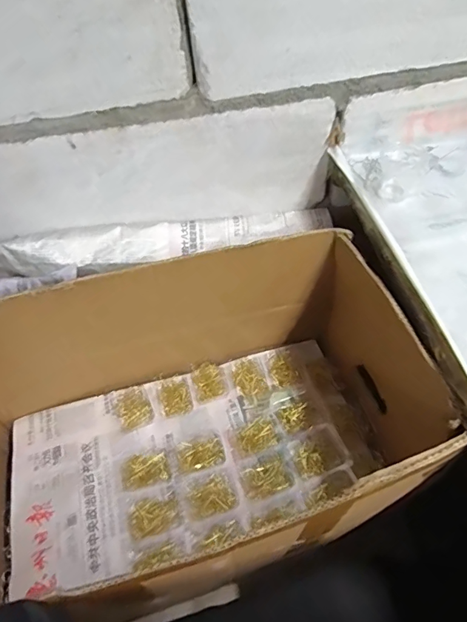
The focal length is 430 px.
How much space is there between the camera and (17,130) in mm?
560

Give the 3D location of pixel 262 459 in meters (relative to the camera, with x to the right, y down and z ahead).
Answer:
(0.045, 0.233, 0.668)

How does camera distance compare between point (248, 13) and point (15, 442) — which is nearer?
point (248, 13)

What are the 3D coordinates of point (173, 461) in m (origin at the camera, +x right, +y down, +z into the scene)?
(-0.095, 0.236, 0.669)

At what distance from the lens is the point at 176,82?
21.42 inches

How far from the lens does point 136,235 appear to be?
66.1 centimetres

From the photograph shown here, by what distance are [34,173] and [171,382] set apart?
395mm

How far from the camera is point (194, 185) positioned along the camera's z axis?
0.664 metres

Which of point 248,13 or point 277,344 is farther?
point 277,344

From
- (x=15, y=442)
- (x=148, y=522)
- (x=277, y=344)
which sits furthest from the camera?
(x=277, y=344)

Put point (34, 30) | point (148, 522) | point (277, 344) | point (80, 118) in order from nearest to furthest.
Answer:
point (34, 30) → point (80, 118) → point (148, 522) → point (277, 344)

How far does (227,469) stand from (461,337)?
0.392 m

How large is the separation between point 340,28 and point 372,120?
141mm

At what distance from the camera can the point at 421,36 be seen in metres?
0.553

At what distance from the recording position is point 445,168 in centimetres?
63.1

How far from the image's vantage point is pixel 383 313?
65.0 centimetres

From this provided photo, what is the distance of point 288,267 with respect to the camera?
64.4 centimetres

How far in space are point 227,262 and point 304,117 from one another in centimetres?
23.3

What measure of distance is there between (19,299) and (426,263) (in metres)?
0.509

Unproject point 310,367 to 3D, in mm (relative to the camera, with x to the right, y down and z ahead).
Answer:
(142, 104, 778)

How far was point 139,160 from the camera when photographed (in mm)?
619

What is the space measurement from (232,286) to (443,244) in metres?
0.293
